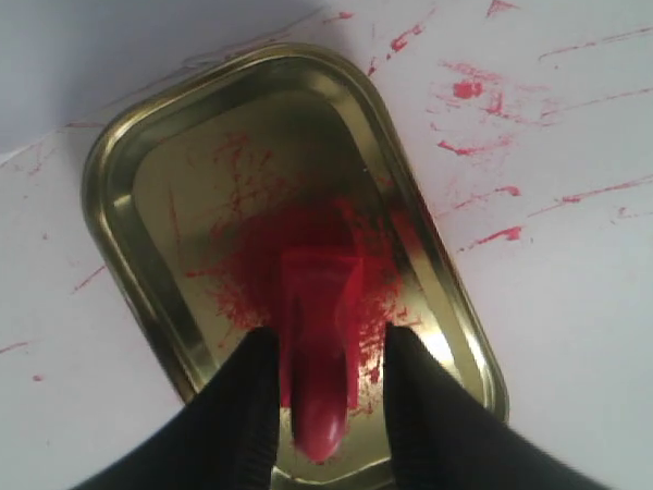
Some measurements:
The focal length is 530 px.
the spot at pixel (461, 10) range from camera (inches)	6
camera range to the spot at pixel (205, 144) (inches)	6
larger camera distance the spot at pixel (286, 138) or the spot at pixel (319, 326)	spot at pixel (286, 138)
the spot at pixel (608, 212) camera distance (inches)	6
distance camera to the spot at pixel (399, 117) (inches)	6
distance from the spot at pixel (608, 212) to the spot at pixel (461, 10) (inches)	3
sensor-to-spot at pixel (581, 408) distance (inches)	6
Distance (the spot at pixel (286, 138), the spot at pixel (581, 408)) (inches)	5
